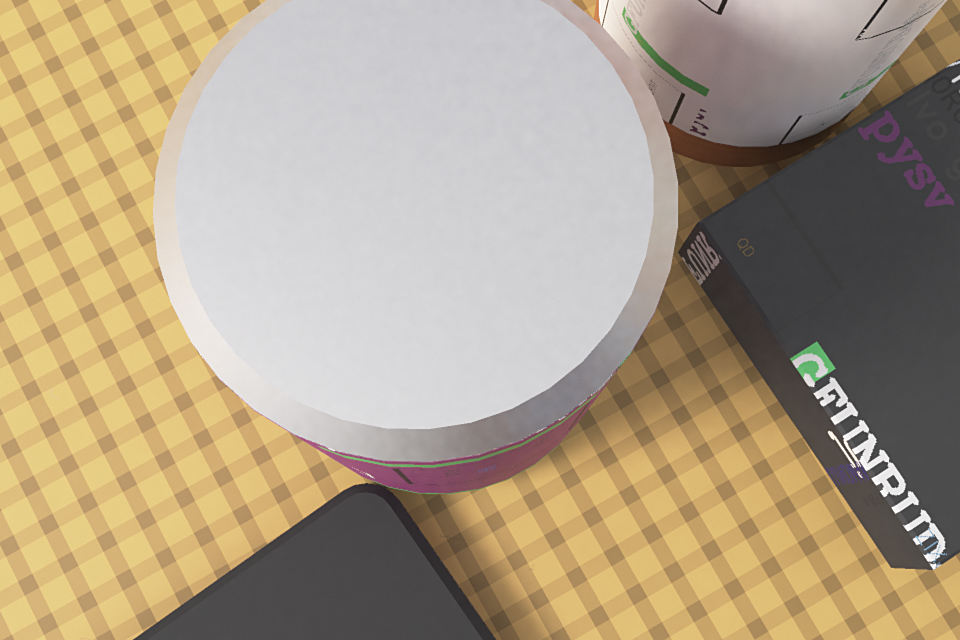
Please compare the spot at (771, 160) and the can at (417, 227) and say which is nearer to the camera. can at (417, 227)
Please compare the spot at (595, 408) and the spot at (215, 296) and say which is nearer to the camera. spot at (215, 296)
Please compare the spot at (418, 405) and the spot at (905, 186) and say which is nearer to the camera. spot at (418, 405)
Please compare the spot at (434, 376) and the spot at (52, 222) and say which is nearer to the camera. spot at (434, 376)
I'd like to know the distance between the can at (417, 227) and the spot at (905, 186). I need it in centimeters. 13.0
